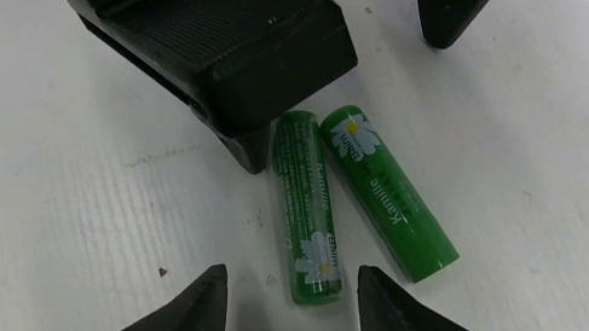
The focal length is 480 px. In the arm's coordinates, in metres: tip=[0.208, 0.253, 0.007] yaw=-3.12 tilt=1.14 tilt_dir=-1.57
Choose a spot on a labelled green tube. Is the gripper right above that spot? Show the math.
Labelled green tube: at (420, 247)
Where the gripper would land: (289, 283)
Error right in the picture: about 0.044 m
Error up in the picture: about 0.011 m
Picture right, in the arm's axes = (cos(yaw), sin(yaw)) = (cos(-3.12), sin(-3.12)) = (-1.000, -0.022)
Picture up, in the arm's axes = (-sin(yaw), cos(yaw)) = (0.022, -1.000)
Move = error right * picture right + error up * picture up = 0.044 * (-1.000, -0.022) + 0.011 * (0.022, -1.000) = (-0.044, -0.012) m
New position = tip + move = (0.208, 0.253) + (-0.044, -0.012) = (0.164, 0.241) m
Length of the move = sqrt((-0.044)^2 + (-0.012)^2) = 0.046 m
Lined up (within 0.02 m)? 0.046 >= 0.02, so no
